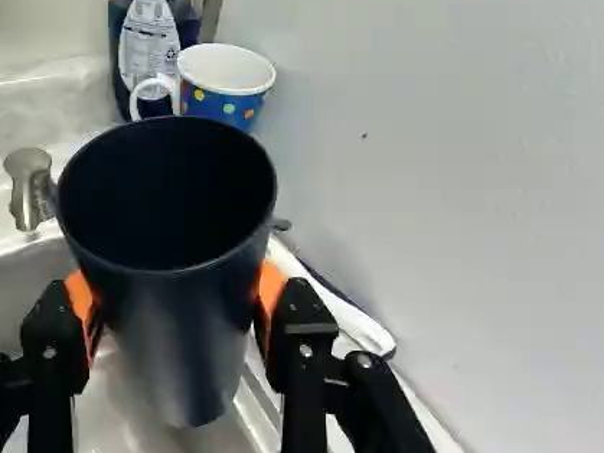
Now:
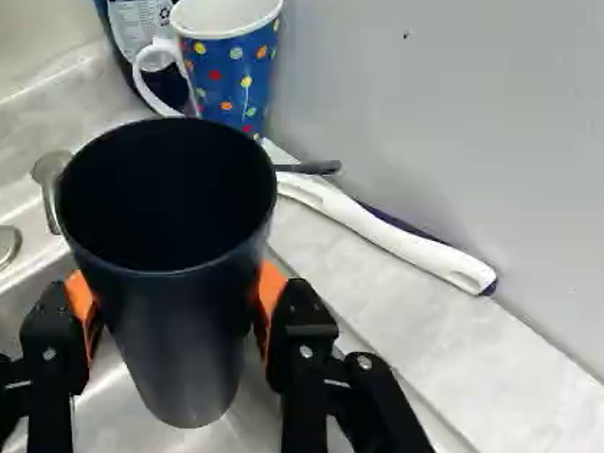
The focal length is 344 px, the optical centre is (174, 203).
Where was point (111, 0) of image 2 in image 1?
[126, 28]
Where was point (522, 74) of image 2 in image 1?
[444, 189]
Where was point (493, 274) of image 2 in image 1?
[393, 343]
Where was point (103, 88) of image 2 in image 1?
[91, 100]
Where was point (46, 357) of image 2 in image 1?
on the gripper
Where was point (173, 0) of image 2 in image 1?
[182, 46]
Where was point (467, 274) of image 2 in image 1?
[374, 339]
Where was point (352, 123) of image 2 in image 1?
[307, 192]
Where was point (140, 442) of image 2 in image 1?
out of view
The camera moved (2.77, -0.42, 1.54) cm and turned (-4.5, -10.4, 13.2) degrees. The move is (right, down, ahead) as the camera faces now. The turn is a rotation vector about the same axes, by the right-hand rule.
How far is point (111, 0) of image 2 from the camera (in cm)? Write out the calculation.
In image 1: (126, 28)
Lens distortion: small
With the camera's turn undone = (126, 28) rotated by (4.5, 10.4, -13.2) degrees = (145, 6)
Parallax in x = 145 − 111 = 34 px
Pixels from centre = 145 − 174 = -29 px
Depth = (focal length × move right − pixels from centre × move ahead) / parallax = (344 × 2.77 − (-29) × 1.54) / 34 = (952.88 − (-44.66)) / 34 = 997.54 / 34 = 29.3 cm
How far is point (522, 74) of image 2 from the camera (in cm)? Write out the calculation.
In image 1: (444, 189)
Lens distortion: too large to triangulate
Depth by eye ≈ 16.9 cm
